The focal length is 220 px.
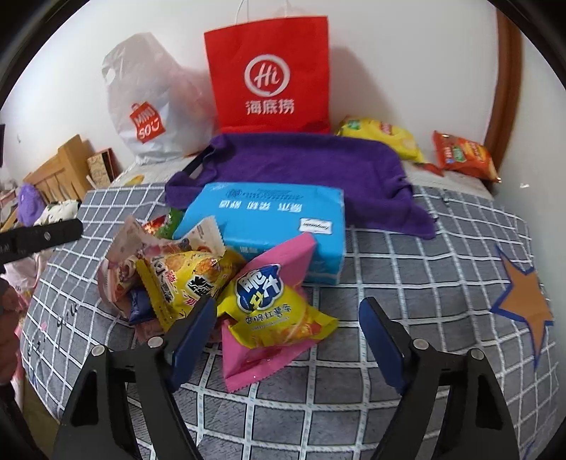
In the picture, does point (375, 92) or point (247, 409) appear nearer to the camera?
point (247, 409)

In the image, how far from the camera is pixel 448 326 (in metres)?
0.16

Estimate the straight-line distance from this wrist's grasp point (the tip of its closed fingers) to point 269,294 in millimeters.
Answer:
12

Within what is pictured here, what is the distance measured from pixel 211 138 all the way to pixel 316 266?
35.8cm

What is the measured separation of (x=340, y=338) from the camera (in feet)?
0.55

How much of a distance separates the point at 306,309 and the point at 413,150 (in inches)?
15.64

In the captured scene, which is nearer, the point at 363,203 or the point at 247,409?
the point at 247,409

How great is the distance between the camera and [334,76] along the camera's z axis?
372mm

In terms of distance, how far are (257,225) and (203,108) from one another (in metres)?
0.38

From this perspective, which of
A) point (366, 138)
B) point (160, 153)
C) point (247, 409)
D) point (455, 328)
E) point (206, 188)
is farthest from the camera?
point (160, 153)

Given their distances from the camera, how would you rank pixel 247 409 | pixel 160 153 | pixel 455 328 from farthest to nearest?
pixel 160 153
pixel 455 328
pixel 247 409

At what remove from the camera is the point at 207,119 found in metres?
0.40

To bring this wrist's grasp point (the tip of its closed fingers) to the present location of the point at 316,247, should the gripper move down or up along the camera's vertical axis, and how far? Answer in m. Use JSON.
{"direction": "up", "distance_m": 0.032}

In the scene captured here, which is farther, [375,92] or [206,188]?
[375,92]

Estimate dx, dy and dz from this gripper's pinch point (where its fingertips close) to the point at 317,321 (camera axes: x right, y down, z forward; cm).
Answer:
(2.1, 2.2, 2.1)

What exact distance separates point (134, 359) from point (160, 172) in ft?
1.44

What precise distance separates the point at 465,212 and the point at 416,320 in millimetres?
227

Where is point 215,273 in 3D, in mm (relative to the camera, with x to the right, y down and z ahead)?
(-41, 18, 119)

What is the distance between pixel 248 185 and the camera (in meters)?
0.22

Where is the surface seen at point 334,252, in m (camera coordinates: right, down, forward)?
(0.036, 0.008, 0.165)

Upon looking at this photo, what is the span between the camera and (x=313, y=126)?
0.37 m

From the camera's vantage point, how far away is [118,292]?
0.473 feet

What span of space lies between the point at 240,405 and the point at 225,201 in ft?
0.59

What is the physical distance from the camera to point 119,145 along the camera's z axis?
56.8cm

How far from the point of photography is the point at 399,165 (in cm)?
30.0

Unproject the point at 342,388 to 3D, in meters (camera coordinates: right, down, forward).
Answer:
(0.042, 0.113, 0.136)

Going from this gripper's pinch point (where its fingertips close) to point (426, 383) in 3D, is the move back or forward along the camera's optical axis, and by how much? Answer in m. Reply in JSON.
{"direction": "back", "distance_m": 0.082}
